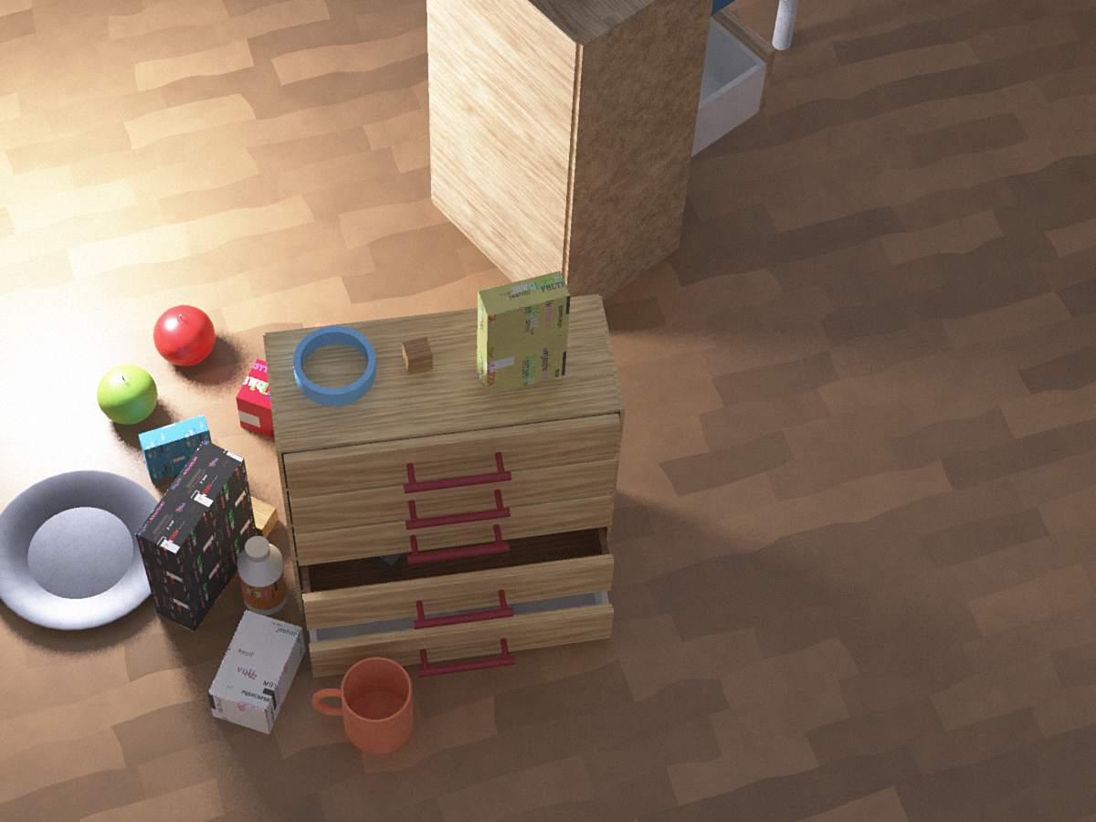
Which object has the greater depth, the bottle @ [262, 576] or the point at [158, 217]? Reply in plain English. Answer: The point at [158, 217] is further away.
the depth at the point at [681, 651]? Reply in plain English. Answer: That's 9.0 ft.
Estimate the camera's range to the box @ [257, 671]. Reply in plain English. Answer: The depth is 8.6 ft.
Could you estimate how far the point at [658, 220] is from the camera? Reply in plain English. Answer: The point at [658, 220] sits about 9.7 ft away.
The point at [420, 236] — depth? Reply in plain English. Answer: Looks like 10.1 ft.
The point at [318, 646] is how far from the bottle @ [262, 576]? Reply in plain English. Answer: Straight line: 0.4 ft.
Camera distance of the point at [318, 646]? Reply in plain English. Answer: Somewhere near 8.6 ft.
